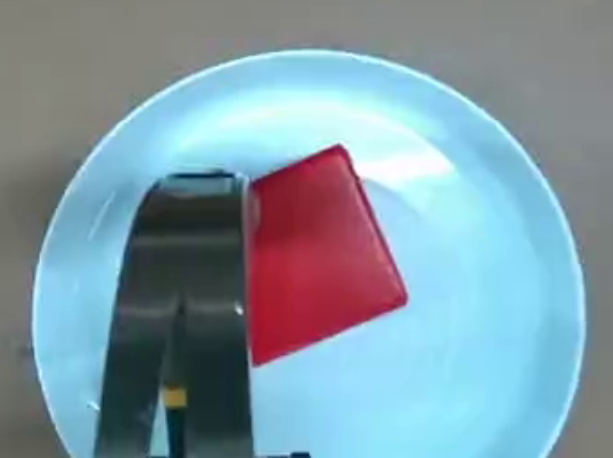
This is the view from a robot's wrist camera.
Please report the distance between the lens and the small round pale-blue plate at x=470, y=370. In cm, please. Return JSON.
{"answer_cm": 25.0}
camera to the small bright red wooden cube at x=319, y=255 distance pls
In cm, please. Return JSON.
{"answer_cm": 19.8}
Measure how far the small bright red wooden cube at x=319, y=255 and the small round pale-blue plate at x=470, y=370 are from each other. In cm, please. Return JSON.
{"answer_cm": 8.7}
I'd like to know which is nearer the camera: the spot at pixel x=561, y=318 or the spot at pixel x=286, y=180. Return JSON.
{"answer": "spot at pixel x=286, y=180"}
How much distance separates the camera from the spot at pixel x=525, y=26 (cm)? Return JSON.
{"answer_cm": 24.5}
